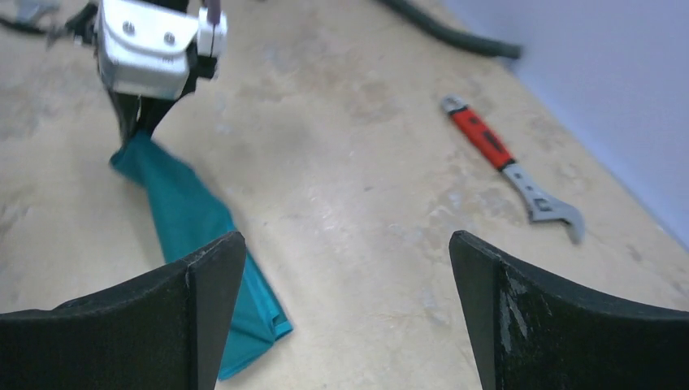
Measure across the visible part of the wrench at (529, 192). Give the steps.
Real span ≈ 24.2 cm
Edges: (444, 111), (580, 241)
Span in pixels = √((580 − 444)² + (241 − 111)²) = 188 px
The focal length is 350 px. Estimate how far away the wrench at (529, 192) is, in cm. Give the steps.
Depth = focal length × real span / span in pixels = 350 × 24.2 / 188 = 45.1 cm
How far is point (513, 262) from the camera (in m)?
0.10
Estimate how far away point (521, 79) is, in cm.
56.9
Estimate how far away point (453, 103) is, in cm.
50.4
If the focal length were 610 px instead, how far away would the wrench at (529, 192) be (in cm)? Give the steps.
Depth = focal length × real span / span in pixels = 610 × 24.2 / 188 = 78.5 cm
